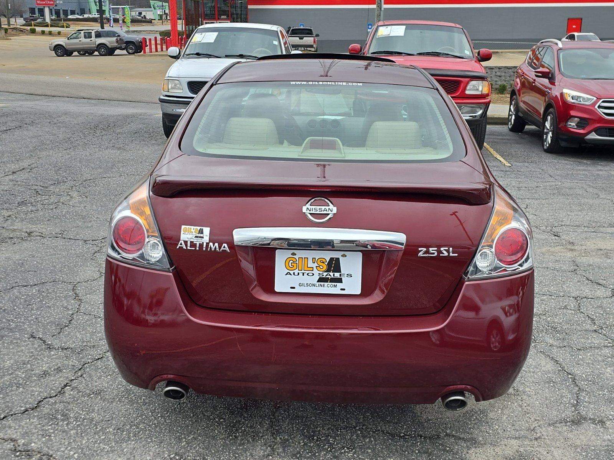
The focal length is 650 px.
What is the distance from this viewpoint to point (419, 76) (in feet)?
12.1

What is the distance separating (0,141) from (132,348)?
8.52 meters

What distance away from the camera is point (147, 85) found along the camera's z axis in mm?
19375

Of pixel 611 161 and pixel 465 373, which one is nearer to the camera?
pixel 465 373

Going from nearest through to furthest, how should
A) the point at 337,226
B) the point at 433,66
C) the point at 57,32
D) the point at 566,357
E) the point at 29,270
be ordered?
the point at 337,226 → the point at 566,357 → the point at 29,270 → the point at 433,66 → the point at 57,32

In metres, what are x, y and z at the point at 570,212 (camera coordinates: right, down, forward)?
(2.78, -0.18, 6.81)

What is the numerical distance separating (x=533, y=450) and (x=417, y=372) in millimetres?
804

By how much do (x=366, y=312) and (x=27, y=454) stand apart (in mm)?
1535

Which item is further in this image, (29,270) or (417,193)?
(29,270)

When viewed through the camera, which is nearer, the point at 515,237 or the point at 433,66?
the point at 515,237

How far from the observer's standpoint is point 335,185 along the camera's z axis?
2447 mm

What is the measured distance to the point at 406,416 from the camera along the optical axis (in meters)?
3.07

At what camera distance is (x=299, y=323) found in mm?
2432

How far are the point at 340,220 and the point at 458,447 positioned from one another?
1202mm

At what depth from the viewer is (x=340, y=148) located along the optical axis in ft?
9.61

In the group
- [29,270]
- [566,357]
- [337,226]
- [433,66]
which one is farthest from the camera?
[433,66]

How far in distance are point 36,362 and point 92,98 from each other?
13.8 metres

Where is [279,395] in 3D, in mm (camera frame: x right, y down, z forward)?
(-106, 644, 2525)

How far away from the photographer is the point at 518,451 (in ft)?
9.20

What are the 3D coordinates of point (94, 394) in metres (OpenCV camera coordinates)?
(-1.04, 0.81, 3.18)

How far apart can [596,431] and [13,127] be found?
1058 centimetres

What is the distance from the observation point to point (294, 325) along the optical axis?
95.3 inches

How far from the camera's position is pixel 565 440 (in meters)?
2.88
